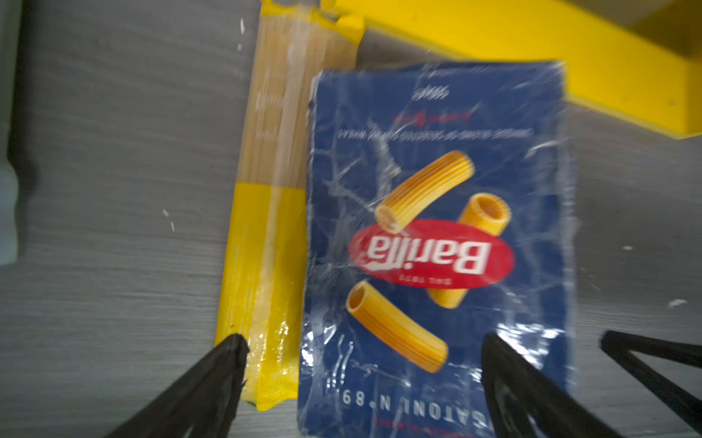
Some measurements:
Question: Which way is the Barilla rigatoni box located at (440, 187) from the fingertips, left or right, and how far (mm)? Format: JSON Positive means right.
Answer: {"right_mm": 48}

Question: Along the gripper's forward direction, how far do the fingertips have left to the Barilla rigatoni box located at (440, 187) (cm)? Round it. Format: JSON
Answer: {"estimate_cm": 7}

